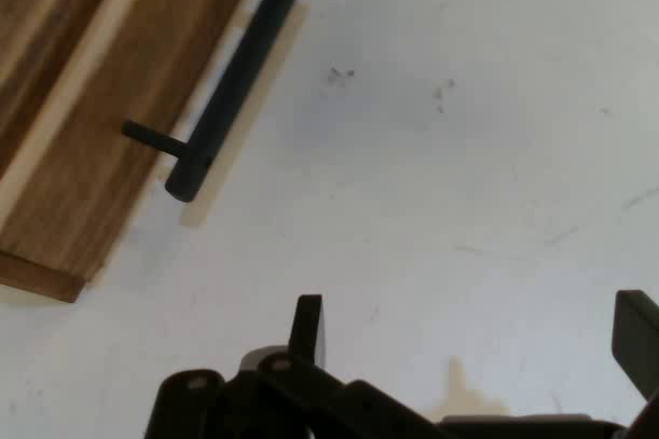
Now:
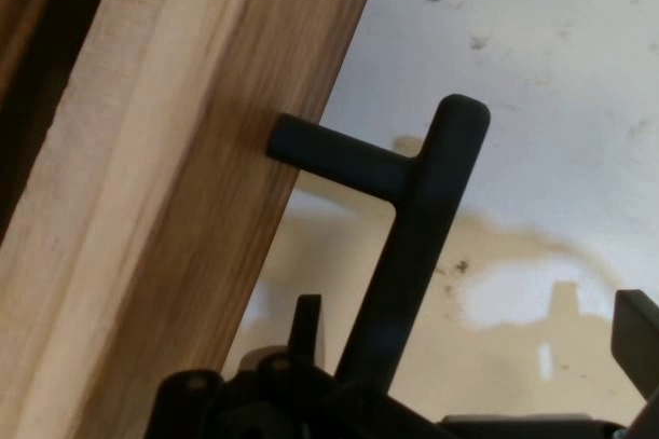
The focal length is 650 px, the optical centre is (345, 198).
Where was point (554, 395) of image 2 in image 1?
[392, 131]
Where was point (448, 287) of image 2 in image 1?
[342, 83]
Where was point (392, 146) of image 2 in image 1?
[318, 16]
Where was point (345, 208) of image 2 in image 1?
[292, 46]
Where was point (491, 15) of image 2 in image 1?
out of view
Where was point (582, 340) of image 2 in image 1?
[408, 105]
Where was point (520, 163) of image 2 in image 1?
[383, 24]
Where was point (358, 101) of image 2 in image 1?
out of view
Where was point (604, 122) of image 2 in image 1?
[425, 5]
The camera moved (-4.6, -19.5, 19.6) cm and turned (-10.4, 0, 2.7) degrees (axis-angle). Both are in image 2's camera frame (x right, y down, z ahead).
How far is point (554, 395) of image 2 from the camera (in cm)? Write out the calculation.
Same point in image 1: (392, 131)
Lens distortion: small
With the camera's turn undone = (392, 131) rotated by (10.4, 0, -2.7) degrees = (388, 6)
Parallax in y = 6 - 395 = -389 px
Pixels from centre = 6 - 198 = -192 px
Depth = (focal length * move down - pixels from centre * move ahead) / parallax = (650 * (-19.5) - (-192) * 19.6) / (-389) = (-12675 - (-3763.2)) / (-389) = -8911.8 / (-389) = 22.9 cm
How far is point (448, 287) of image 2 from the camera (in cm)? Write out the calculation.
Same point in image 1: (342, 83)
Lens distortion: small
With the camera's turn undone = (342, 83) rotated by (10.4, 0, -2.7) degrees = (333, -44)
Parallax in y = -44 - 287 = -331 px
Pixels from centre = -44 - 198 = -242 px
Depth = (focal length * move down - pixels from centre * move ahead) / parallax = (650 * (-19.5) - (-242) * 19.6) / (-331) = (-12675 - (-4743.2)) / (-331) = -7931.8 / (-331) = 24.0 cm
